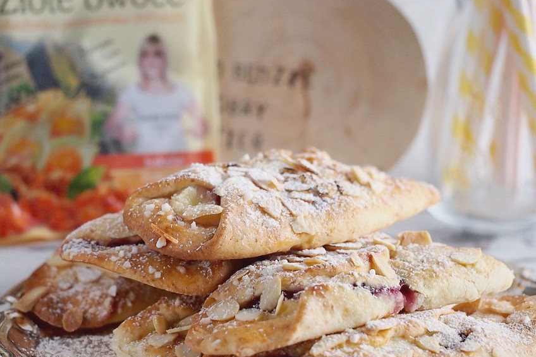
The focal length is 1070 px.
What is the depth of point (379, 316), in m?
0.379
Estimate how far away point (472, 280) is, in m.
0.401
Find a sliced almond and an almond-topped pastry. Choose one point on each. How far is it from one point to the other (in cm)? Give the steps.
Sliced almond: pixel (201, 211), depth ≈ 40.3 cm
Almond-topped pastry: pixel (339, 291), depth ≈ 37.2 cm
Difference in the image plane ≈ 5.6 cm
Depth difference = 40.3 - 37.2 = 3.1 cm
Distance = √(difference in the image plane² + depth difference²) = √(5.6² + 3.1²) = 6.4 cm
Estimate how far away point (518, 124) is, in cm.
58.1
